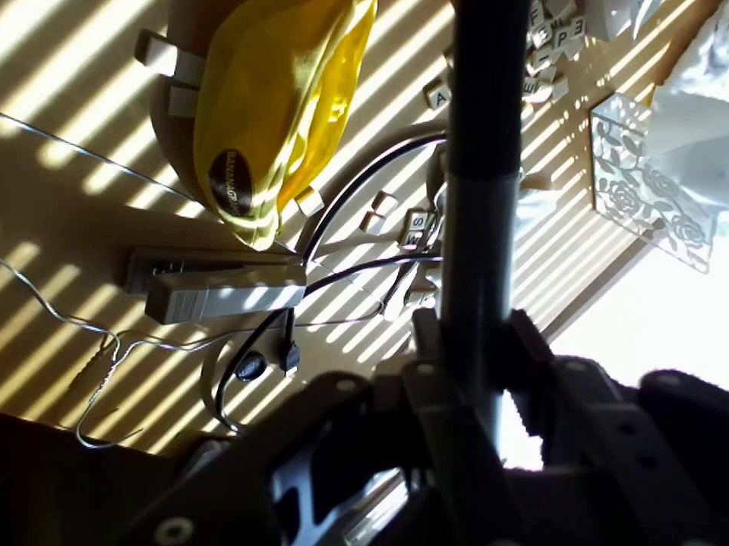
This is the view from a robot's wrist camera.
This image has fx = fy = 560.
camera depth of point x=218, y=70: 0.356 m
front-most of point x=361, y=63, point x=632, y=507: point x=632, y=507
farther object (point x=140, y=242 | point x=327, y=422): point x=140, y=242
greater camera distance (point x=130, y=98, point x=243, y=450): point x=130, y=98
